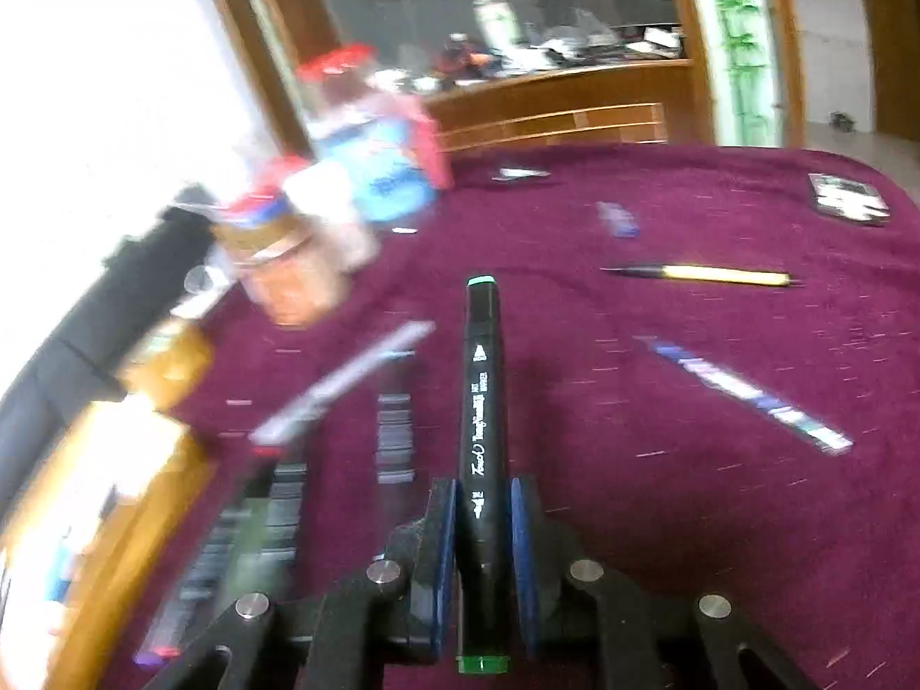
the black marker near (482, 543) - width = 1.3 centimetres
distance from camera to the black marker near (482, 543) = 10.4 centimetres
